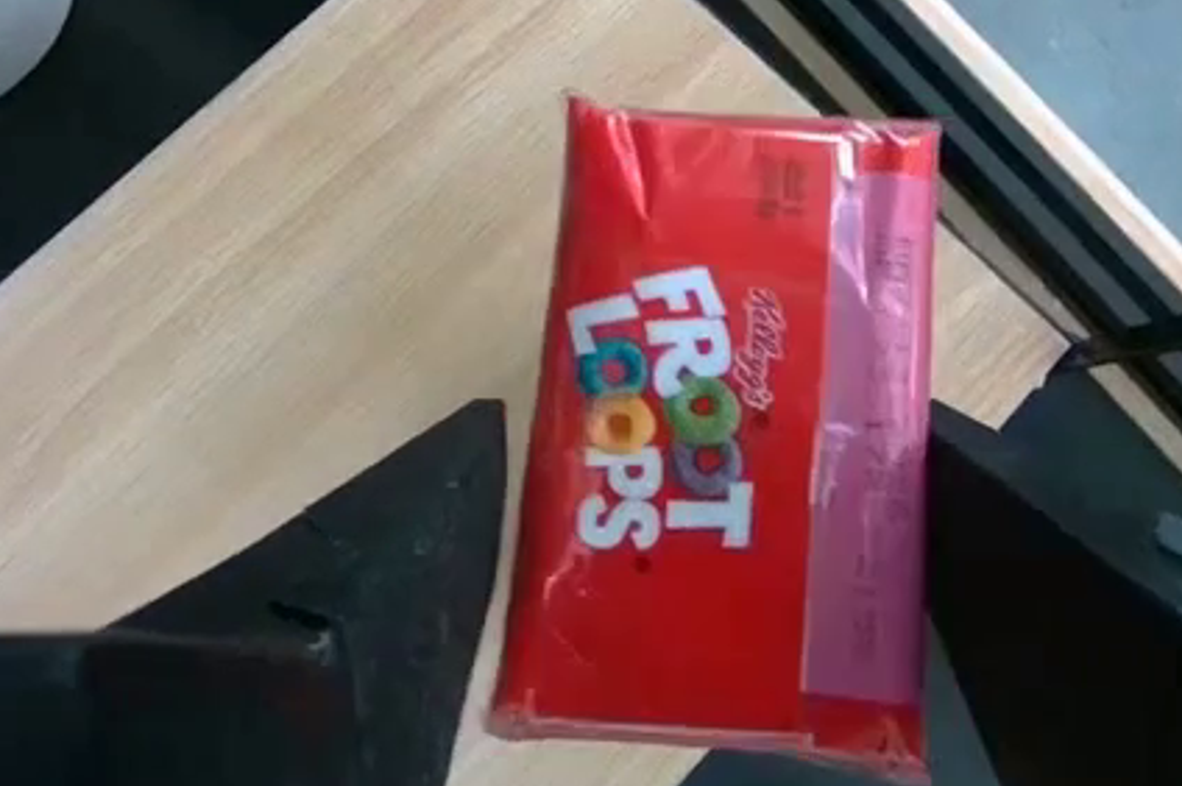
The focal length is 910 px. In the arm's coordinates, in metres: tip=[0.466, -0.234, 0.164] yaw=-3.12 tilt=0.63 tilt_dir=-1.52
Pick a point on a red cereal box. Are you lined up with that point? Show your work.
Red cereal box: at (712, 622)
Going straight down, the gripper lands at: (725, 452)
Error right in the picture: about -0.003 m
Error up in the picture: about -0.019 m
Picture right, in the arm's axes = (cos(yaw), sin(yaw)) = (cos(-3.12), sin(-3.12)) = (-1.000, -0.022)
Picture up, in the arm's axes = (-sin(yaw), cos(yaw)) = (0.022, -1.000)
Move = error right * picture right + error up * picture up = -0.003 * (-1.000, -0.022) + (-0.019) * (0.022, -1.000) = (0.003, 0.019) m
Goal = tip + move = (0.466, -0.234) + (0.003, 0.019) = (0.469, -0.215) m
Distance to move = sqrt(0.003^2 + 0.019^2) = 0.019 m
Lined up (within 0.02 m)? 0.019 < 0.02, so yes
